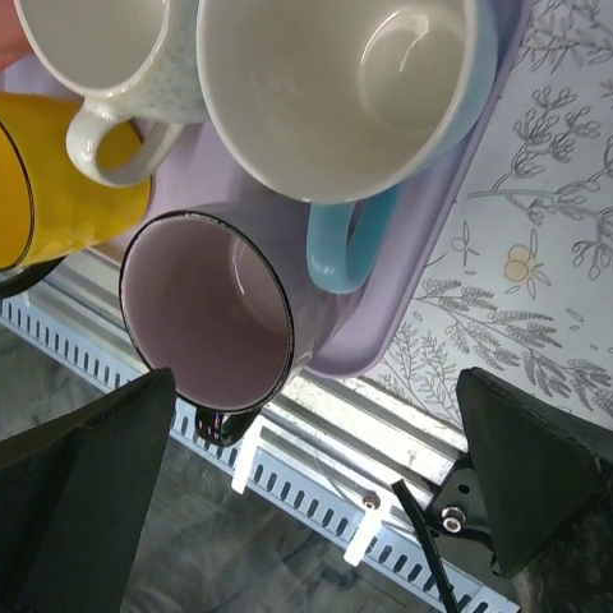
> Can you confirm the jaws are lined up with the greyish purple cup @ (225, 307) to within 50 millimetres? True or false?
false
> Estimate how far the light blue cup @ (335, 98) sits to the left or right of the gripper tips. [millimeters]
right by 7 millimetres
